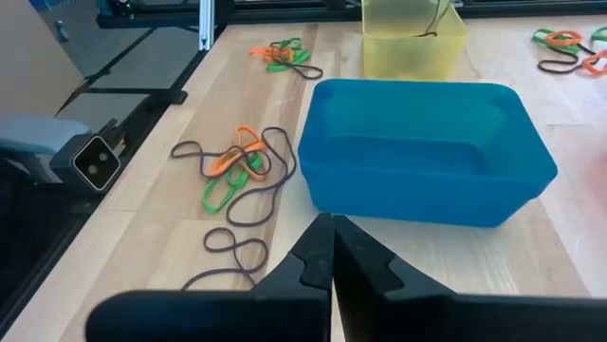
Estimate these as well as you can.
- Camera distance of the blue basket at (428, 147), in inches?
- Approx. 13.0 in
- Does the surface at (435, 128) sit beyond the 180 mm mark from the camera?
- Yes
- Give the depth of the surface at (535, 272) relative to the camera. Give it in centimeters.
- Approx. 23.2 cm
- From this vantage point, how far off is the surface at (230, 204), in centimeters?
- Approx. 29.4 cm
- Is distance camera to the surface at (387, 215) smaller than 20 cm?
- No
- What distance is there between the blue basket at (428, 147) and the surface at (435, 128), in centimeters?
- Approx. 2.1 cm
